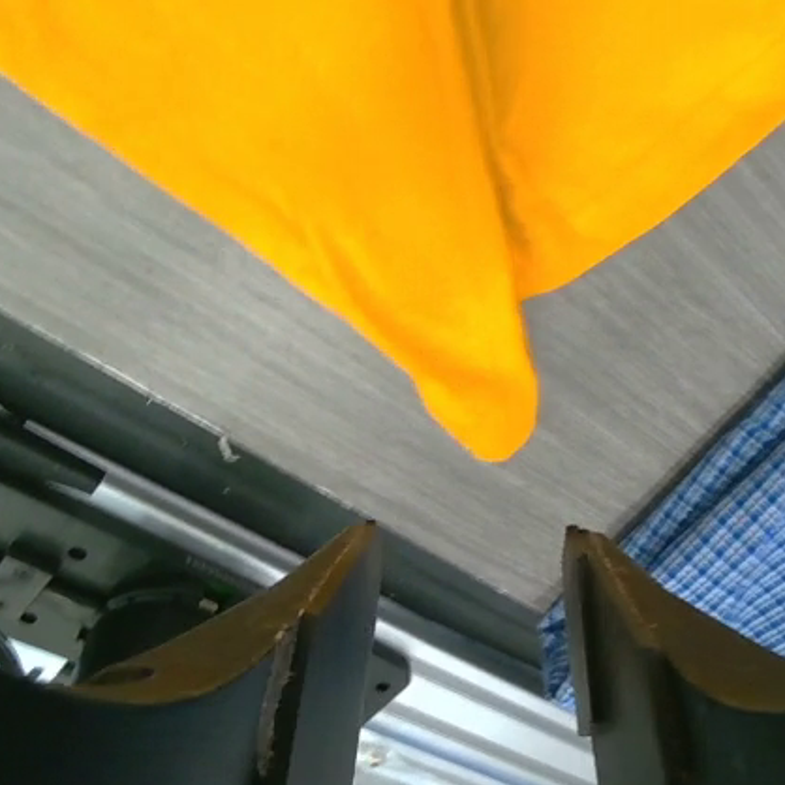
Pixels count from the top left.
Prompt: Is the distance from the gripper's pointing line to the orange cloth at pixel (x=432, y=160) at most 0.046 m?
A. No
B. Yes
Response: B.

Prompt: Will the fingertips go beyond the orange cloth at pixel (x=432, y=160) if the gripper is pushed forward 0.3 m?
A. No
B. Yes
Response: B.

